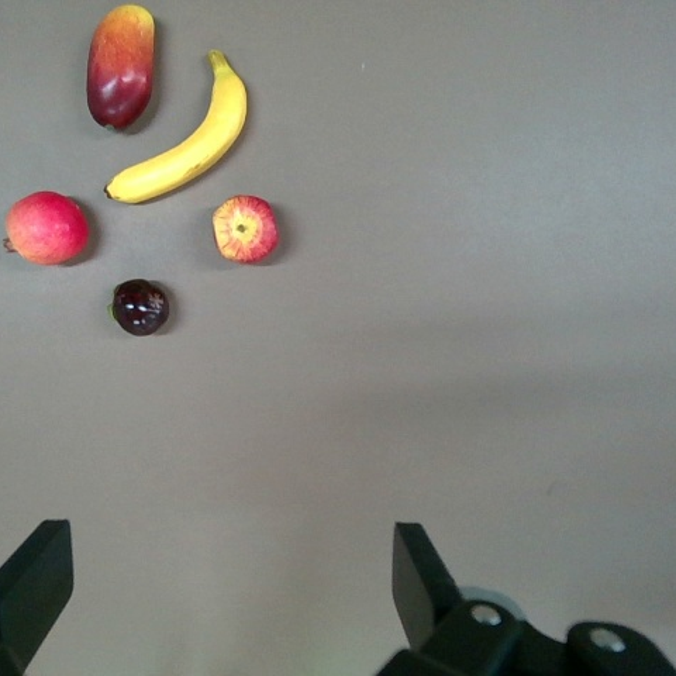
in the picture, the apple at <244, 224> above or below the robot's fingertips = above
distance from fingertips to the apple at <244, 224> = 16.6 in
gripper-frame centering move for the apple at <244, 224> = left: 0.5 in / up: 5.8 in
